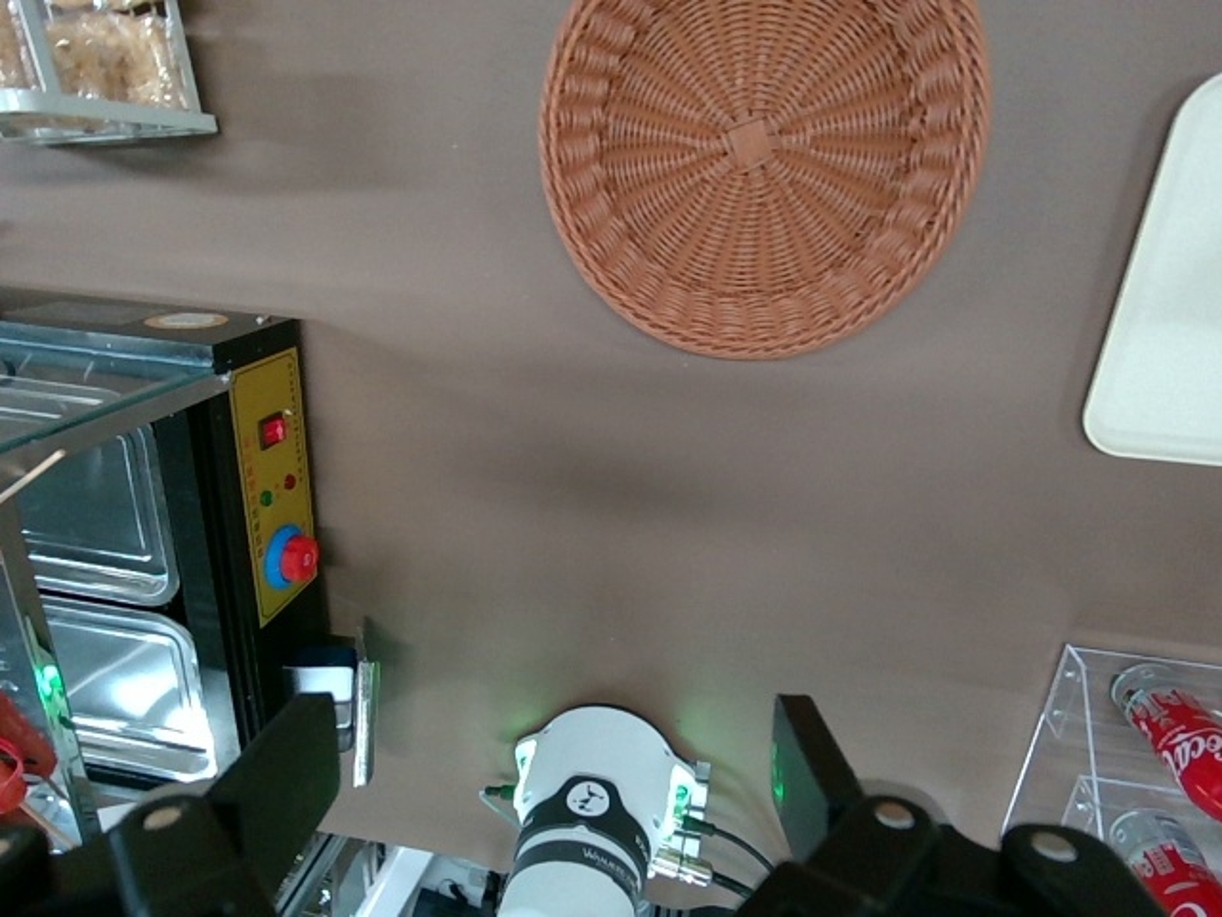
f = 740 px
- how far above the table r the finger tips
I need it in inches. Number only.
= 18.5
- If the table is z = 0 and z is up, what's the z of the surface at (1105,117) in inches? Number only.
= 0.0
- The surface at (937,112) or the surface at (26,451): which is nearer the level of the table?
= surface at (937,112)
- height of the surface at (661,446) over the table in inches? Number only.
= 0.0
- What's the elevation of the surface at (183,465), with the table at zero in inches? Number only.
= 5.3
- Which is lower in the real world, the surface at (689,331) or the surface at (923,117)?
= surface at (923,117)
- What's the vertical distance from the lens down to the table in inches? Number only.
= 23.6
